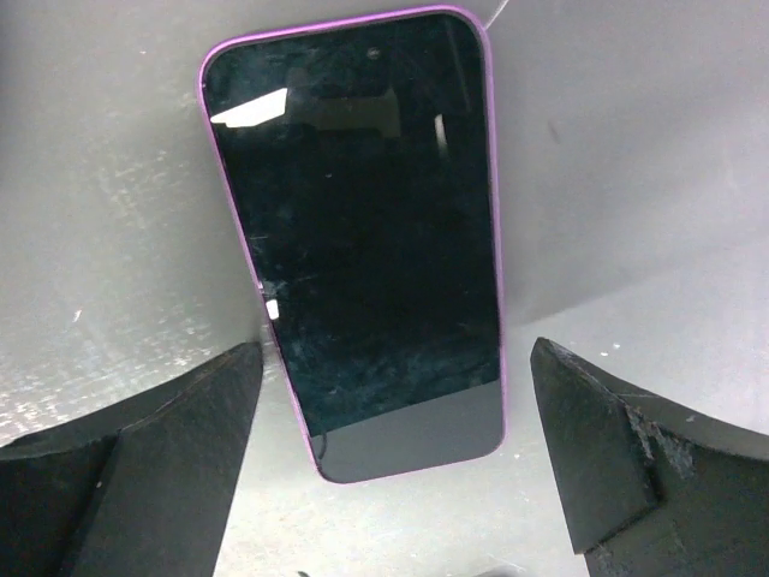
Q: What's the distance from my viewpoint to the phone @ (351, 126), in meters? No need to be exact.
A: Depth: 0.12 meters.
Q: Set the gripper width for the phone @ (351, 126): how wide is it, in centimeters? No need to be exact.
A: Probably around 7 centimeters.
